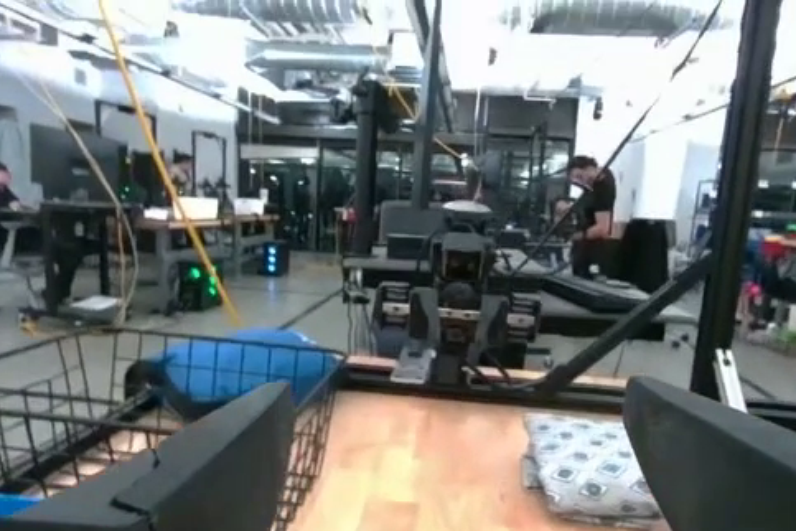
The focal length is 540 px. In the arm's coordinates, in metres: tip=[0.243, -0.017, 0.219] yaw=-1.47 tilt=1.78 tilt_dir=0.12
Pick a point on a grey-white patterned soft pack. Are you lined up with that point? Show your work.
Grey-white patterned soft pack: at (590, 462)
Where the gripper would land if lowered vertically: below the picture
Offset right in the picture ≈ 0.165 m
Offset up in the picture ≈ 0.365 m
Picture right, in the arm's axes = (cos(yaw), sin(yaw)) = (cos(-1.47), sin(-1.47)) = (0.101, -0.995)
Picture up, in the arm's axes = (-sin(yaw), cos(yaw)) = (0.995, 0.101)
Move = offset right × picture right + offset up × picture up = 0.165 × (0.101, -0.995) + 0.365 × (0.995, 0.101) = (0.380, -0.127) m
New position = tip + move = (0.243, -0.017) + (0.380, -0.127) = (0.623, -0.144) m
Distance to move = √(0.380² + (-0.127)²) = 0.401 m
Lined up (within 0.02 m)? 0.401 ≥ 0.02, so no
